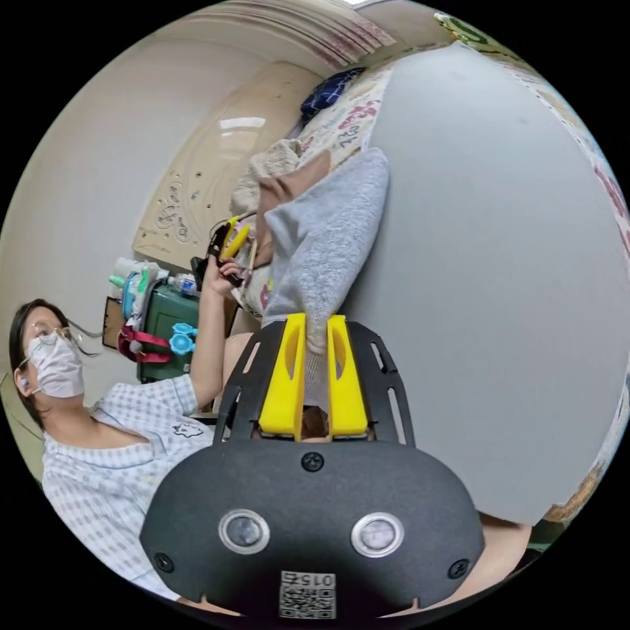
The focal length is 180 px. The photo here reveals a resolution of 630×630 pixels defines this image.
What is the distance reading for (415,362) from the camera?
0.522 feet

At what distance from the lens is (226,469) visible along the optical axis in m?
0.040

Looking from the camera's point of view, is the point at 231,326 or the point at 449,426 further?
the point at 231,326

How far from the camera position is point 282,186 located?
61.1cm

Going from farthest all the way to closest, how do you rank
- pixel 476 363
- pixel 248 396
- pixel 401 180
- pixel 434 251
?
pixel 401 180 > pixel 434 251 > pixel 476 363 > pixel 248 396

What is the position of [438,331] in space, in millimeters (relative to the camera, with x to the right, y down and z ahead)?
(118, 12, 153)

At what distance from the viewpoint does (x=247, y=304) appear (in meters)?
0.639

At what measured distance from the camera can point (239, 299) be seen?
0.711 m

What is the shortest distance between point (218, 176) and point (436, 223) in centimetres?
137.0

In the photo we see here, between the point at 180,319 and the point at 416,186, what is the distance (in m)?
1.131

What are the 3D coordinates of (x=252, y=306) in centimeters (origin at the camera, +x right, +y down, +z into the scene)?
(-19.6, -3.9, 57.0)

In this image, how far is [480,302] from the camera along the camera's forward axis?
12.7 centimetres

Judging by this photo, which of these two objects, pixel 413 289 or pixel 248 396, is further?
pixel 413 289

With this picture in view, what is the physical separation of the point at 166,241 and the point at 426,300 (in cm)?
140.5

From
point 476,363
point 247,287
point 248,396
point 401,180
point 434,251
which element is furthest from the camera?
point 247,287

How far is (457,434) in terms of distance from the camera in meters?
0.115

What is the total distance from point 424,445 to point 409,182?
323 millimetres

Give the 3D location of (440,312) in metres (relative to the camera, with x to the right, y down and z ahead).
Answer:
(0.122, -0.007, 0.156)

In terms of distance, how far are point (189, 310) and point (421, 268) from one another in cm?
108.7

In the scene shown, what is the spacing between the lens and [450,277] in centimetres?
15.0

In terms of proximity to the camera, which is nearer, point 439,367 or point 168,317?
point 439,367

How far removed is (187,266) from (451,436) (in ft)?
4.559

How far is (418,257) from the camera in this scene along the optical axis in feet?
0.594
